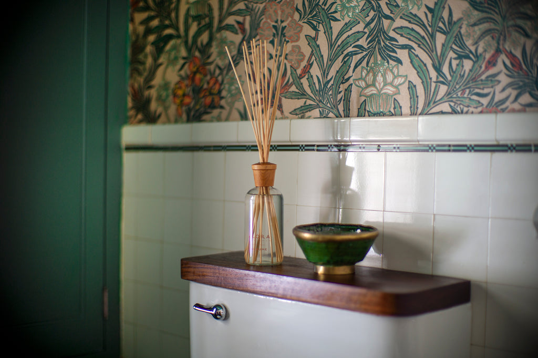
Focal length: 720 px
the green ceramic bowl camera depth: 1.31 meters
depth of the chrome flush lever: 1.43 meters
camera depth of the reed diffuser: 1.44 meters
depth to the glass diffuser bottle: 1.44 meters
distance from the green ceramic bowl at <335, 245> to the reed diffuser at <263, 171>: 0.23 meters
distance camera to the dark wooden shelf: 1.27 meters
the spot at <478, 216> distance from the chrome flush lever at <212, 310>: 0.55 meters
